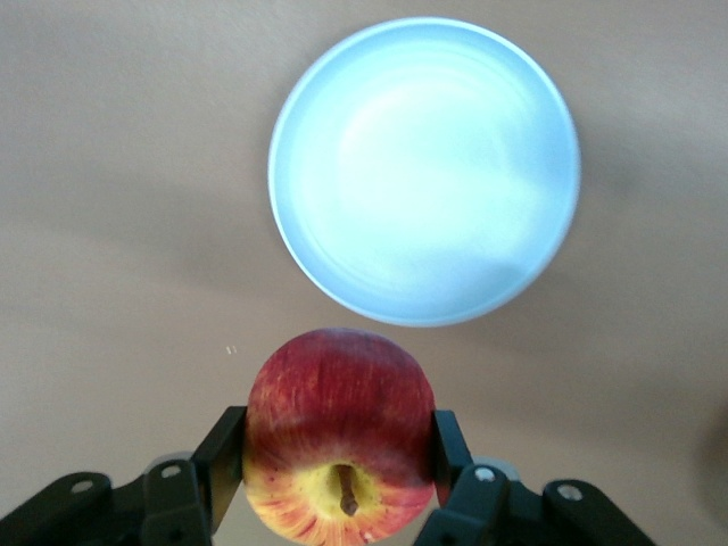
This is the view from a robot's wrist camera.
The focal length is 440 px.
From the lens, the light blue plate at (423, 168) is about 0.300 m away.
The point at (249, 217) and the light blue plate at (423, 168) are 0.134 m apart.
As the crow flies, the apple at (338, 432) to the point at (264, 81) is 0.249 m.
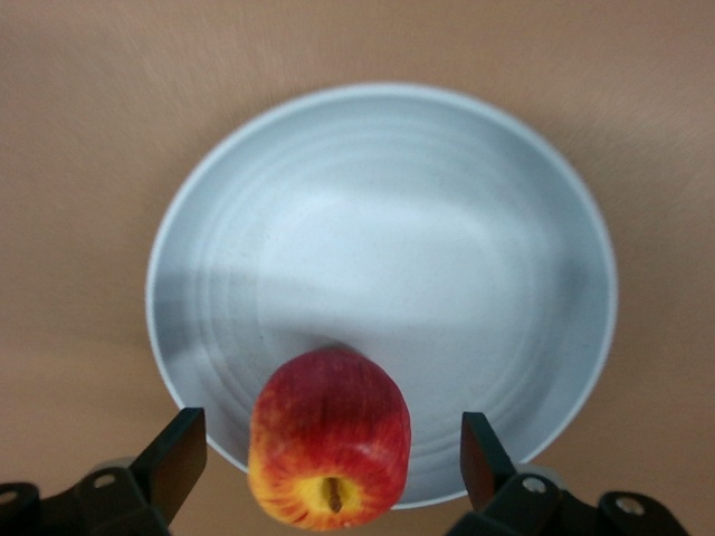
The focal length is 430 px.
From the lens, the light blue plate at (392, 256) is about 0.195 m away.
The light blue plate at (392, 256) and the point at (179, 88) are 0.114 m apart.
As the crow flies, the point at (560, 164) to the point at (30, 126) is 0.217 m.
